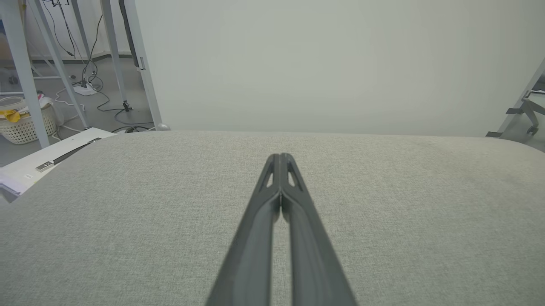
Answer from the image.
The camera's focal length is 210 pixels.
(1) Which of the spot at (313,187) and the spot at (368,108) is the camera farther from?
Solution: spot at (368,108)
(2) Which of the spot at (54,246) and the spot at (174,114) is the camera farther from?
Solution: spot at (174,114)
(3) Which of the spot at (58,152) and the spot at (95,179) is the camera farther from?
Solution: spot at (58,152)
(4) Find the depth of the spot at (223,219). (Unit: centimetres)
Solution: 23.3
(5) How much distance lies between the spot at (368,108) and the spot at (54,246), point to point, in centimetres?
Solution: 68.9
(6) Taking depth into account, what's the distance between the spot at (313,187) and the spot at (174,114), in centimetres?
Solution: 52.7
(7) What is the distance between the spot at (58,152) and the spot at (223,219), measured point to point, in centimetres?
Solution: 70.7
